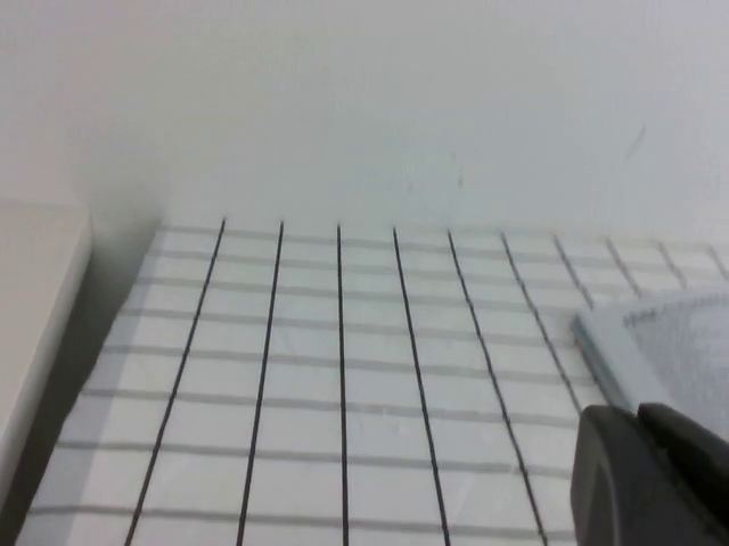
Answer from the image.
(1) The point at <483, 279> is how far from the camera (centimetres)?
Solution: About 57 centimetres from the camera.
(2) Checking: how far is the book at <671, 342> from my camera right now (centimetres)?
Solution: It's roughly 51 centimetres from the lens.
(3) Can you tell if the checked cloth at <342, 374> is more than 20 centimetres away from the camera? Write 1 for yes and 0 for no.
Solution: 1
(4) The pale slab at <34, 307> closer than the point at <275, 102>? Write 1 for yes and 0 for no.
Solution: 1
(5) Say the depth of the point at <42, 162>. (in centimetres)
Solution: It's roughly 56 centimetres from the lens.
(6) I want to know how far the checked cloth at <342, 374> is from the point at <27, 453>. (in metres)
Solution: Approximately 0.20 metres.
